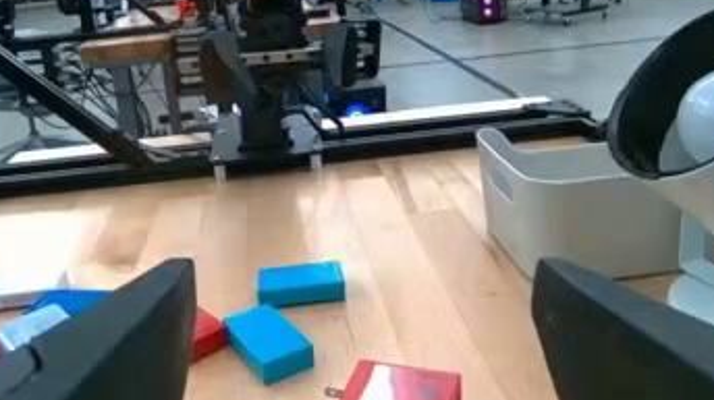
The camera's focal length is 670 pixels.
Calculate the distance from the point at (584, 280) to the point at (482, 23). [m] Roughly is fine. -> 6.11 m
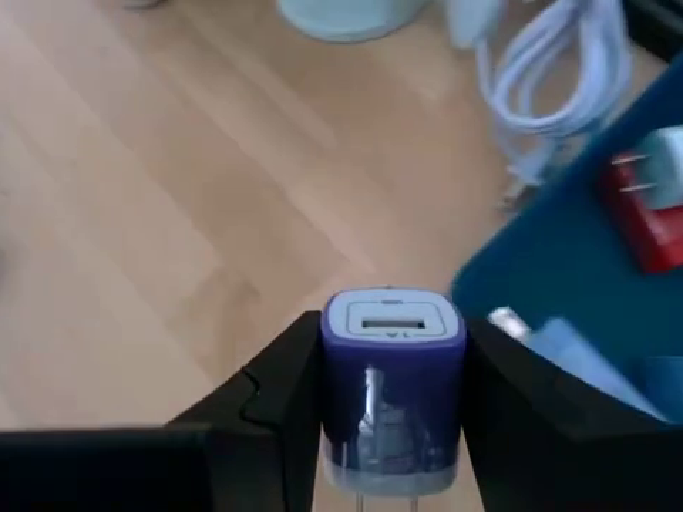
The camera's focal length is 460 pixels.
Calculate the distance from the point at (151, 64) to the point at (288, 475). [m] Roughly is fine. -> 0.29 m
